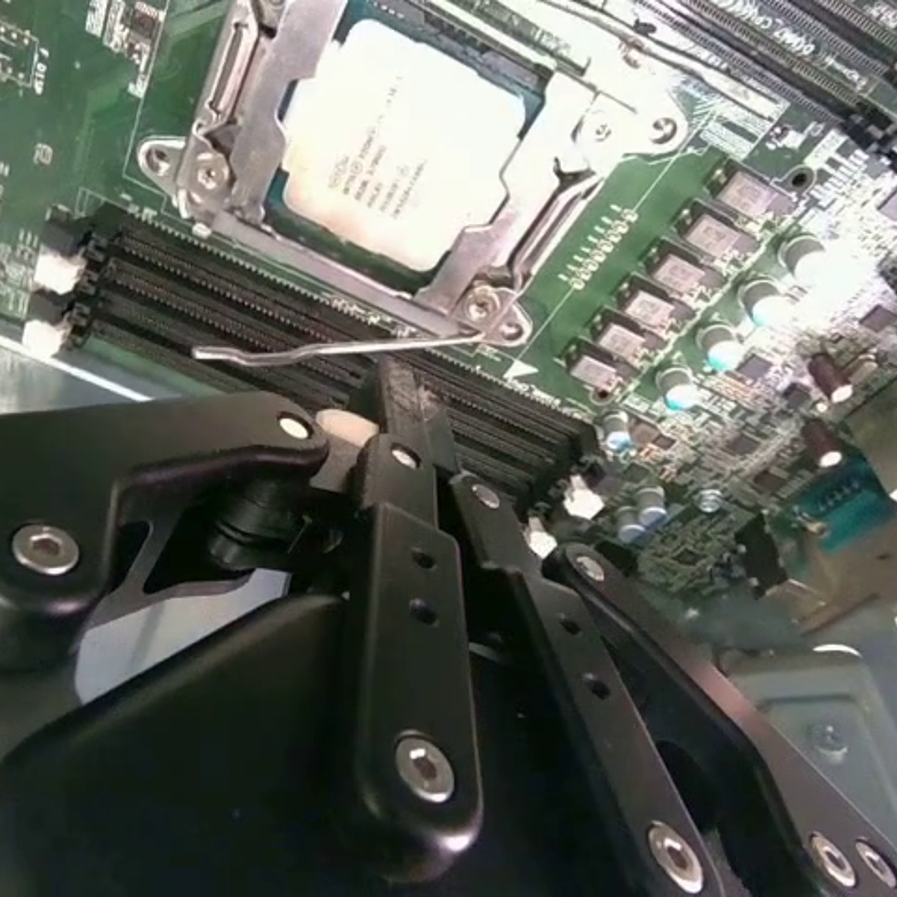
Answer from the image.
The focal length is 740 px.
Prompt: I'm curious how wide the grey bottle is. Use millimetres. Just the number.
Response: can't see any grey bottle

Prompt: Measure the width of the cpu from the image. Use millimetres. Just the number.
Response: 49

